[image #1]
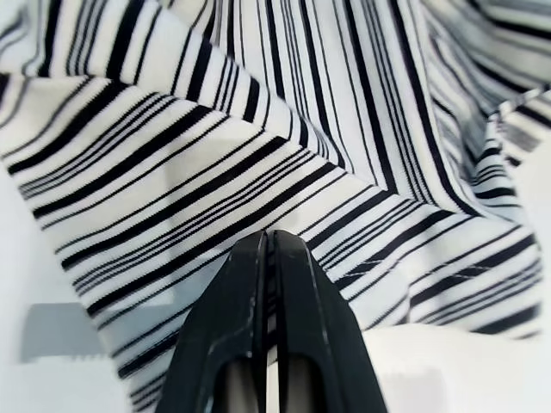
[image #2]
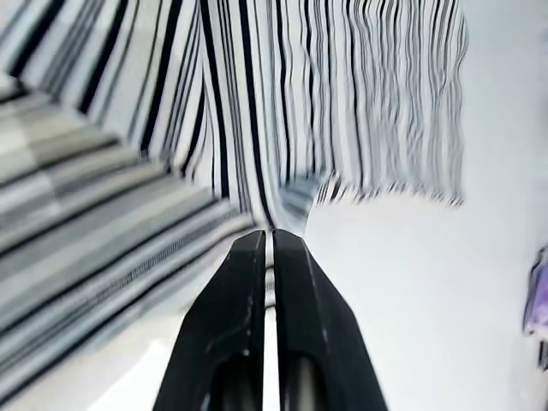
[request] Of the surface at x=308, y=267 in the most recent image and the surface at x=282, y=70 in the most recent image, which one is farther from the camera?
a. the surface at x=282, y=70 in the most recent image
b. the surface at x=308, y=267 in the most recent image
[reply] a
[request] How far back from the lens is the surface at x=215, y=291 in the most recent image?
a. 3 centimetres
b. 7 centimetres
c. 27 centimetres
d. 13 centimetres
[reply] b
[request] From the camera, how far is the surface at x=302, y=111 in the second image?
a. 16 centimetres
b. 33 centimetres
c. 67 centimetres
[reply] a
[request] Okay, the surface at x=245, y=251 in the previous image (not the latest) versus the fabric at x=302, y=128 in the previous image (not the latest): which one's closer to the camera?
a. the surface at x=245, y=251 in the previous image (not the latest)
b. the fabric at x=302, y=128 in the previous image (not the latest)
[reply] a
